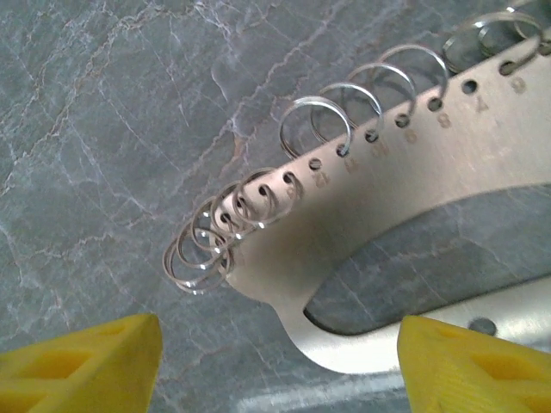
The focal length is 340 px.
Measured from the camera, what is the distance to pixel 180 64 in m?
0.13

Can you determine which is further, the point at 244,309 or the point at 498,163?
the point at 244,309

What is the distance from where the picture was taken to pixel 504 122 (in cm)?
9.6

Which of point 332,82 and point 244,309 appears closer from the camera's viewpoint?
point 332,82

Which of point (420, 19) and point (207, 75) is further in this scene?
point (207, 75)

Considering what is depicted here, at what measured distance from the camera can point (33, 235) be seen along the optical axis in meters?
0.16

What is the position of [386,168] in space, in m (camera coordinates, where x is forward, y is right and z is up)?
(0.109, 0.035, 0.011)

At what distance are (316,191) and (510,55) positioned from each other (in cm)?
6.8

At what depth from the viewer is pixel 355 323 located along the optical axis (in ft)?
0.39

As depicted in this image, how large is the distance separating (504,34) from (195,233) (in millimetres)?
120

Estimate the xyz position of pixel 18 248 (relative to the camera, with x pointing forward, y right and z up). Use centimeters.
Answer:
(16.5, -12.9, -2.2)

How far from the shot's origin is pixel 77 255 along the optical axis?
0.503 ft

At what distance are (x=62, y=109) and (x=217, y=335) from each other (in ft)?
0.39

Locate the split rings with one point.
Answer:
(318, 129)

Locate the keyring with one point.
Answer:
[349, 136]

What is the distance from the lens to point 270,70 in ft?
0.38

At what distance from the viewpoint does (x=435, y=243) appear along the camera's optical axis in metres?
0.11

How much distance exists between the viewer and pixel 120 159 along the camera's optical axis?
0.14 metres

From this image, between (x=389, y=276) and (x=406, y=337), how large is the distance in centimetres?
2.7
